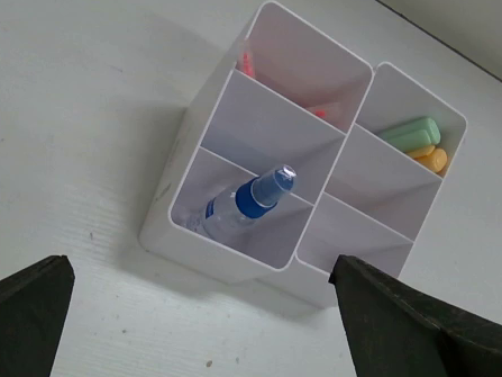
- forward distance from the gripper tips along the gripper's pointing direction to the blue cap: 9 cm
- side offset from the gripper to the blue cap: Right 3 cm
